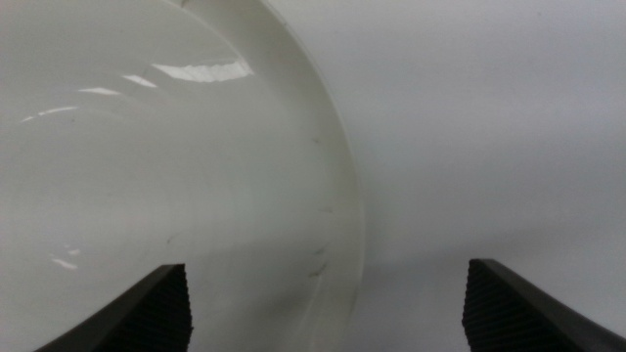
**Please estimate how far the bare white table at x=490, y=127 lies from the off-white bowl at x=147, y=176. (Unit: cm)**
About 11.4 cm.

**how far away is the off-white bowl at x=147, y=176 from the camera in this shot
(Unit: cm)**
About 14.4 cm.

**How much is the distance from point x=170, y=300 to point x=621, y=278? (Unit: cm)**
About 14.8 cm.

**Please tell me the depth of point x=65, y=150 as seen from the camera. (Unit: cm)**
About 14.3 cm.

**What's the length of the vector from point x=336, y=213 to point x=59, y=77? (Unit: cm)**
About 9.9 cm.

**Check: the bare white table at x=490, y=127 nearer than 20 cm to camera? True or false?**
True.

